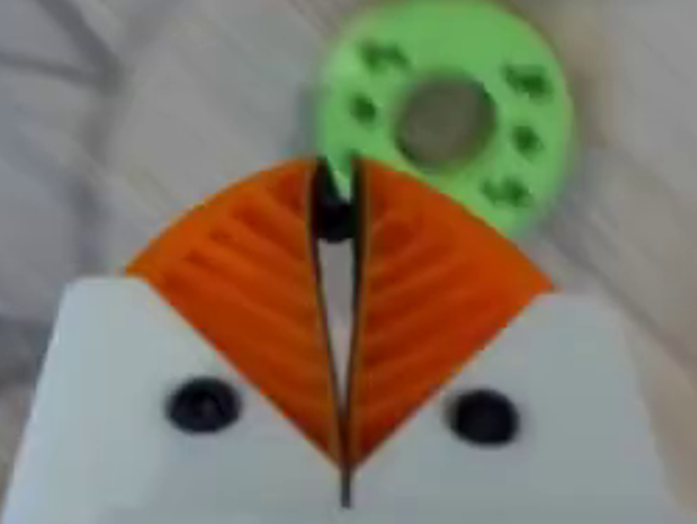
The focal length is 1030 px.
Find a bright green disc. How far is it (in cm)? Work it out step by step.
Position in the image: (446, 102)
Opposite edges: (324, 68), (571, 132)
Apparent size = sqrt((571 - 324)^2 + (132 - 68)^2) = 255 px
Real size ≈ 8.8 cm
Distance from the camera = focal length * real size / apparent size = 1030 * 8.8 / 255 = 35.5 cm
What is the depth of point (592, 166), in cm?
37.9
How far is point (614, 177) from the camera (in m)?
0.380
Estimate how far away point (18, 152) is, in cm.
38.1
